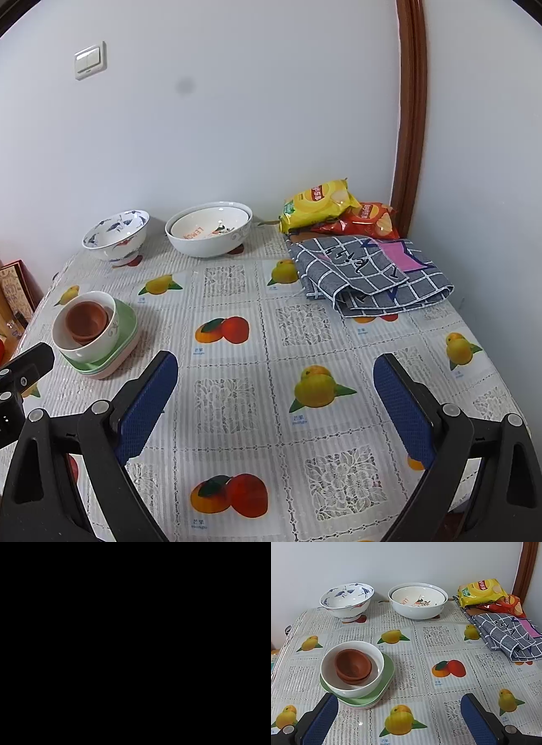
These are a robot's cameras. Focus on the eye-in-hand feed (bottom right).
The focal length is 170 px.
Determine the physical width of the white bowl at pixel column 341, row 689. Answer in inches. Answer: 4.7 inches
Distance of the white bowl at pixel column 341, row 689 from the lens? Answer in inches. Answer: 10.2 inches
